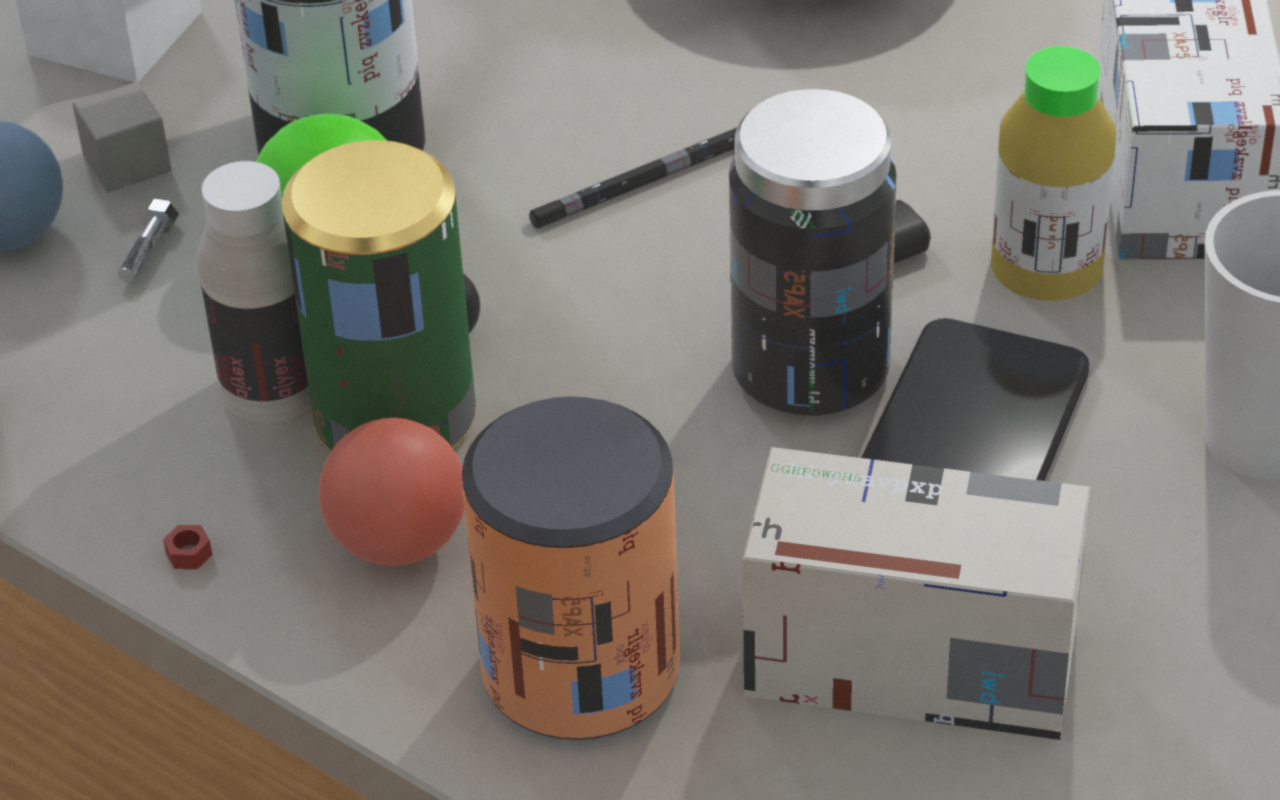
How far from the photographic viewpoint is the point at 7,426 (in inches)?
47.95

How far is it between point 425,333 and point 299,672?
13.9cm

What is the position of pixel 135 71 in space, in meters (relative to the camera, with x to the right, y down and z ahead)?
(-0.234, -0.152, 1.378)

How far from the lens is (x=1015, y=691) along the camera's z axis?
3.498 feet

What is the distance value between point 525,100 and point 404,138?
0.074 meters

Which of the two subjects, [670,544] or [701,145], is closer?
[670,544]

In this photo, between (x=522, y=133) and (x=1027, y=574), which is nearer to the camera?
(x=1027, y=574)

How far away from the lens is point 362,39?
4.153 feet

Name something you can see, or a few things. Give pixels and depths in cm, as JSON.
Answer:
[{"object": "nut", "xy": [185, 539], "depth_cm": 116.3}]

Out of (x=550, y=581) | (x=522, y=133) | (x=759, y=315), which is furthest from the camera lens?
(x=522, y=133)

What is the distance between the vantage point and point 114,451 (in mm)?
1205

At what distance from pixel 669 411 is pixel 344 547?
0.154 meters

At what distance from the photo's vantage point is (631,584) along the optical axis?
3.397ft

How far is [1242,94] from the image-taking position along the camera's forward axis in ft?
4.048

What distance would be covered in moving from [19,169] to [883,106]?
15.24 inches

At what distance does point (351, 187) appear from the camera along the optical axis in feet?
3.708

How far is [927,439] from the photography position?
3.883 ft

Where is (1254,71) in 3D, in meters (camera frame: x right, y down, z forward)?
(0.257, -0.138, 1.245)
